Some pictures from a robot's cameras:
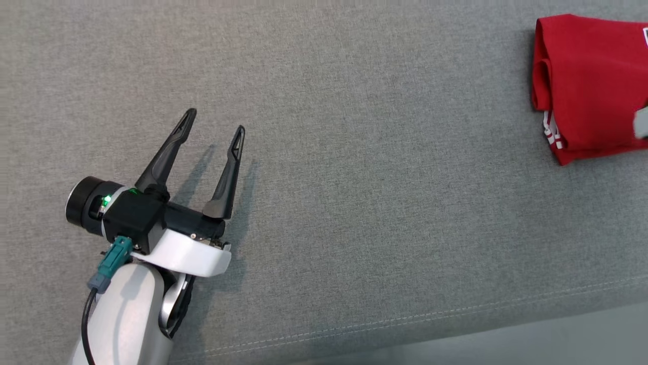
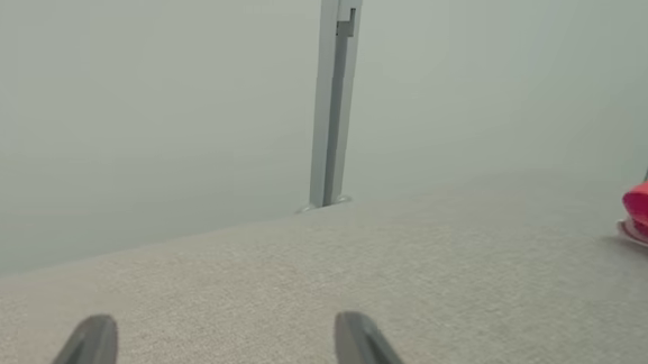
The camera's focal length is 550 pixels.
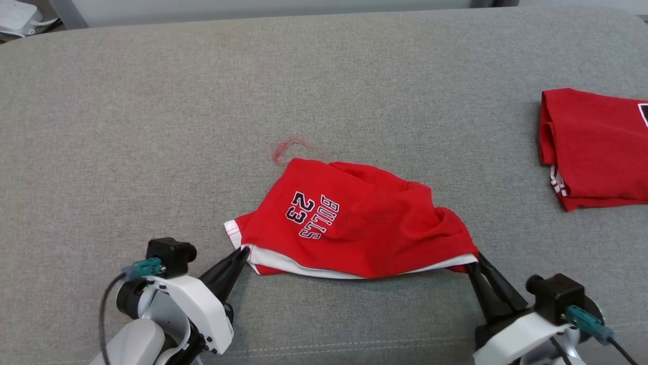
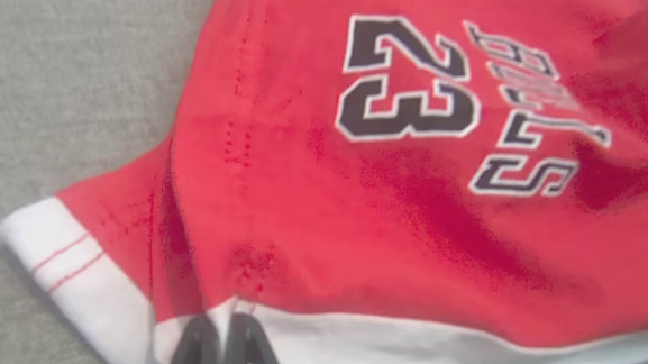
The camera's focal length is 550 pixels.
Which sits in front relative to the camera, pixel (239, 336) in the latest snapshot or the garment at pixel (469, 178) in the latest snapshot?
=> It's pixel (239, 336) in the latest snapshot.
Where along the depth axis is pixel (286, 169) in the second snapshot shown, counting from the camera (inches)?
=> Maybe 32.0 inches.
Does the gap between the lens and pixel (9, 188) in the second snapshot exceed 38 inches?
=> No.
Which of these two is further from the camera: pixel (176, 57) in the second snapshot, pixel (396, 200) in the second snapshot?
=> Pixel (176, 57) in the second snapshot, by depth.
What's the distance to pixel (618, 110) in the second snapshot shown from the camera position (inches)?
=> That's 51.8 inches.
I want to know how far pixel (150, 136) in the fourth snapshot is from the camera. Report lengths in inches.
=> Around 5.8 inches.
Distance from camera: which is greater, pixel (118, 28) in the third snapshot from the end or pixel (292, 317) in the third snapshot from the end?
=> Pixel (118, 28) in the third snapshot from the end, by depth.
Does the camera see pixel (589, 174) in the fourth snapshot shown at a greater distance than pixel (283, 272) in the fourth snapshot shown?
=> Yes.
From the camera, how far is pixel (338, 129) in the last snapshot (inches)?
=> Its depth is about 5.7 inches.
